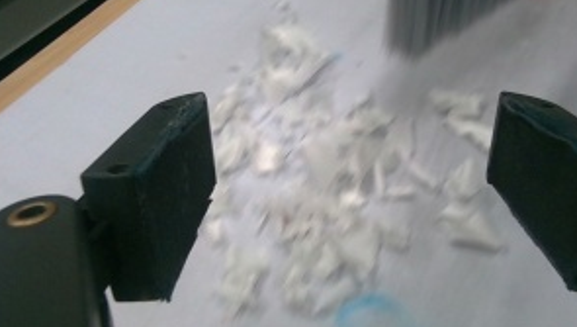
camera to the surface at (32, 241) distance pls
Answer:
The surface at (32, 241) sits about 6.9 cm away.
Find the distance between the surface at (568, 118) and the camera.
Answer:
Estimated at 8.7 cm.
How far is the surface at (137, 247) from where the picture was taken?
Answer:
It's about 8.0 cm away.
I'd like to know the distance between the surface at (137, 247) and the surface at (364, 296).
Answer:
Close to 14.4 cm.
What's the spatial distance between the surface at (208, 12) and the surface at (12, 235)?
Answer:
roughly 37.9 cm
Does the surface at (12, 235) appear closer to the camera than the surface at (208, 12) in this picture? True or false?
Answer:
True
Okay, the surface at (364, 296) versus the surface at (2, 30): which one's closer to the camera?
Answer:
The surface at (364, 296), I think.
Can you measure the surface at (2, 30) to the surface at (568, 118)?
Answer:
Approximately 178.6 cm.
